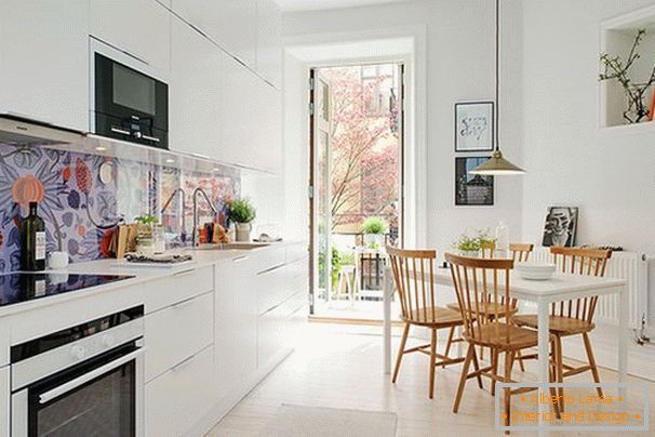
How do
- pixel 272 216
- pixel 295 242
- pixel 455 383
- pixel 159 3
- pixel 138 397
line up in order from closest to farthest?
1. pixel 138 397
2. pixel 159 3
3. pixel 455 383
4. pixel 295 242
5. pixel 272 216

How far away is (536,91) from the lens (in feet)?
15.0

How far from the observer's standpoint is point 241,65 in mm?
3910

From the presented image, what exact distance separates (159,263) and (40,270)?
50 cm

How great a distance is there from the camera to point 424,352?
3.64m

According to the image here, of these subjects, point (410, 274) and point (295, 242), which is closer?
point (410, 274)

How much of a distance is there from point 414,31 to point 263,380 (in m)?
3.17

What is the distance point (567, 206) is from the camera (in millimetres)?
4320

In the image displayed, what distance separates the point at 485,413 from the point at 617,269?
1.44m

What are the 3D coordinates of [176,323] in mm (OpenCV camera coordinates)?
(-673, 470, 2512)

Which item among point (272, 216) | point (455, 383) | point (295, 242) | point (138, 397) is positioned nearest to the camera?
point (138, 397)

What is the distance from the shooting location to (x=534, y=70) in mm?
4594

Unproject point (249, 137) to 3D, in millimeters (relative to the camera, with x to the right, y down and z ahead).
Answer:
(-570, -585, 4094)

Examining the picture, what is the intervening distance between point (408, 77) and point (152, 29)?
10.1 feet

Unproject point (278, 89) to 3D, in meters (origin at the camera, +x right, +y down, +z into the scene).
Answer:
(-0.41, -1.09, 4.74)

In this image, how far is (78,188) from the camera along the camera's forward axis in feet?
9.25

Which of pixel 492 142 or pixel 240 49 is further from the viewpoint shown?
pixel 492 142

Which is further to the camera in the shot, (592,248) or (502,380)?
(592,248)

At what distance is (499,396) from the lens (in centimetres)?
332

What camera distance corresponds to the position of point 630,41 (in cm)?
406

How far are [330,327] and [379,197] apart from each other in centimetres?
185

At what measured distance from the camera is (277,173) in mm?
4785

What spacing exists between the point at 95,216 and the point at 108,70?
854mm
